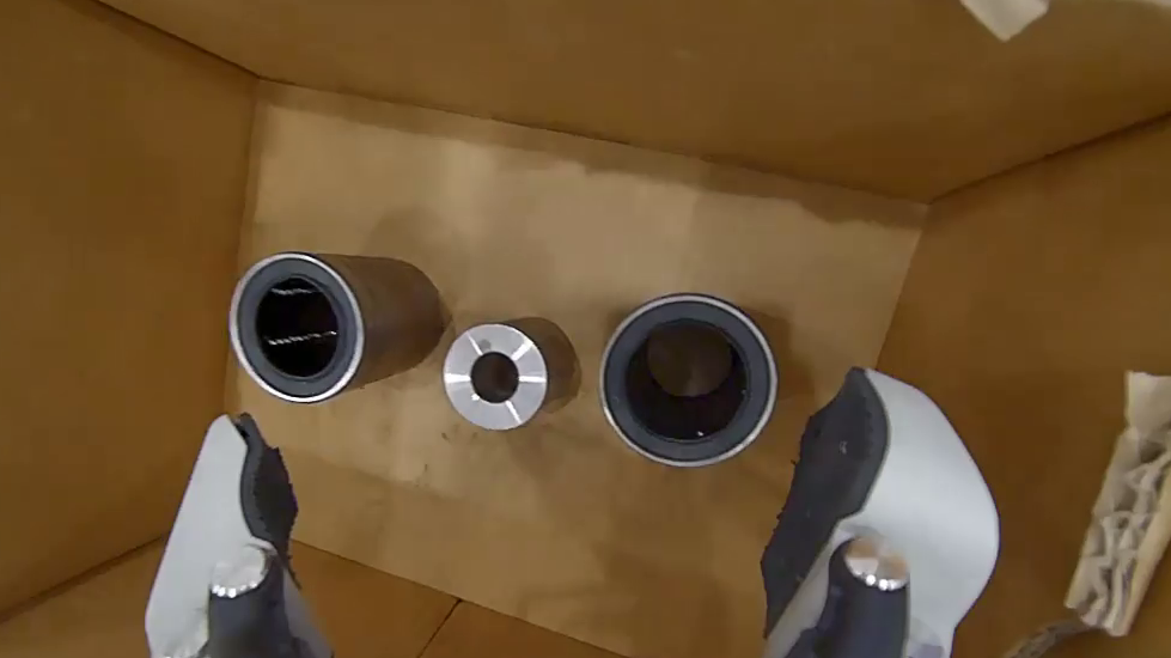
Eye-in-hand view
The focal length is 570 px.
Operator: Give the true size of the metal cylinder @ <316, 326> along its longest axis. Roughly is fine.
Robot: The longest side of the metal cylinder @ <316, 326> is approximately 8 cm.
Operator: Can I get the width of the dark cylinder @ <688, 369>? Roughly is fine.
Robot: The real-world width of the dark cylinder @ <688, 369> is close to 5 cm.
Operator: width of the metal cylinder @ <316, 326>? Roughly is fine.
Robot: Side to side, the width of the metal cylinder @ <316, 326> is about 5 cm.
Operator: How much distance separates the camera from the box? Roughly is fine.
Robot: The camera is separated from the box by 13 cm.
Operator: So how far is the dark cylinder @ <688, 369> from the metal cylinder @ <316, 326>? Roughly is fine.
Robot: The dark cylinder @ <688, 369> and the metal cylinder @ <316, 326> are 14 cm apart.
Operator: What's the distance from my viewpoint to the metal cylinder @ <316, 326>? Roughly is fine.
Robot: Looking through the camera, the metal cylinder @ <316, 326> is about 22 cm away.
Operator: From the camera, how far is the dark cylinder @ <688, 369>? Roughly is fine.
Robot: The dark cylinder @ <688, 369> lies at roughly 22 cm from the camera.
